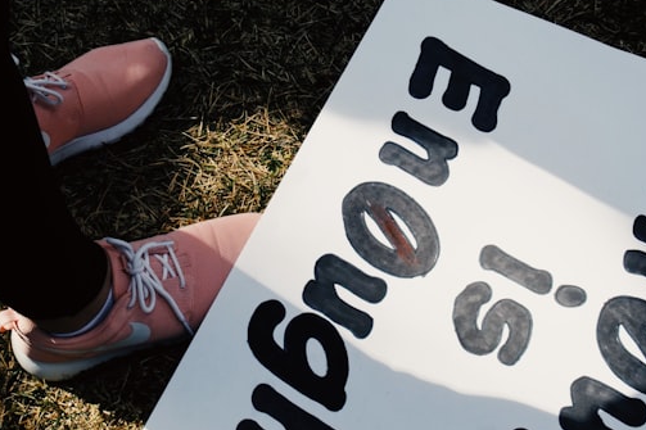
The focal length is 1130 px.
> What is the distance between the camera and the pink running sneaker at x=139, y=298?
I'd say 106.4 cm.
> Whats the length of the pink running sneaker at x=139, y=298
I'd put the pink running sneaker at x=139, y=298 at 26.9 cm.
